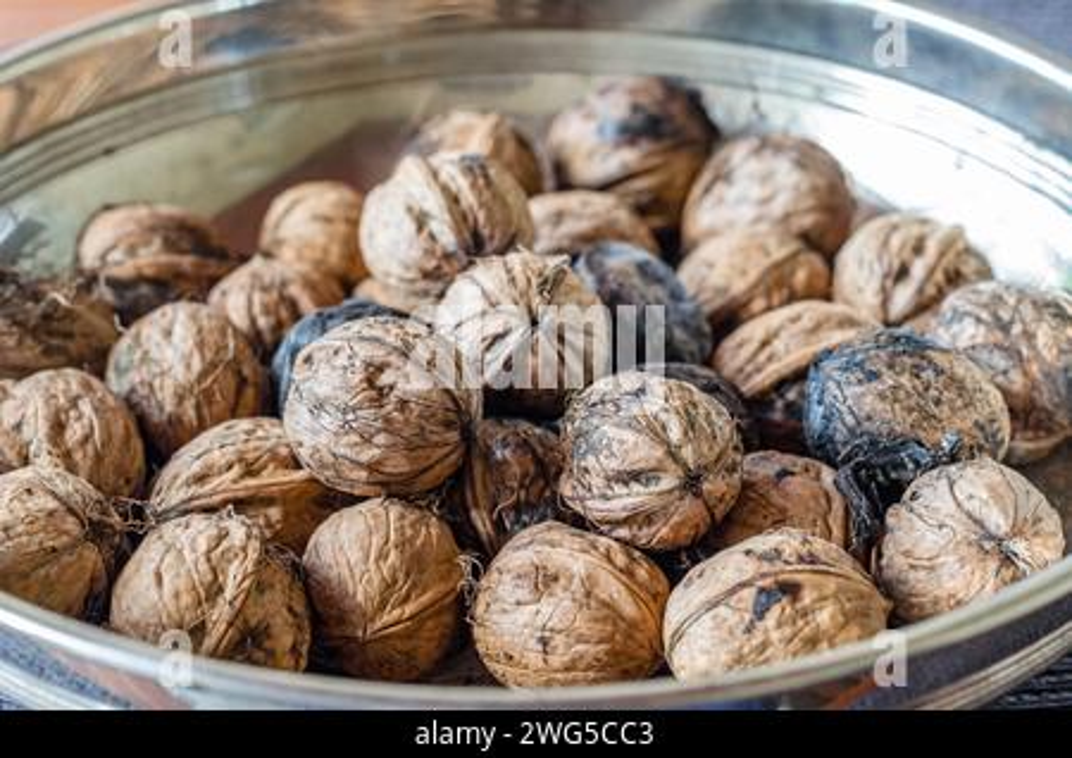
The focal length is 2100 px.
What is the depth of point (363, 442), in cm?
40.5
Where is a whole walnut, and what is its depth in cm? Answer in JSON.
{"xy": [768, 606], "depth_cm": 37.7}
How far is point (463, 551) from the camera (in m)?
0.421
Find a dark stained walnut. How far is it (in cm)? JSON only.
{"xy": [568, 611], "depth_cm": 39.2}
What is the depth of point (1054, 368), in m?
0.446
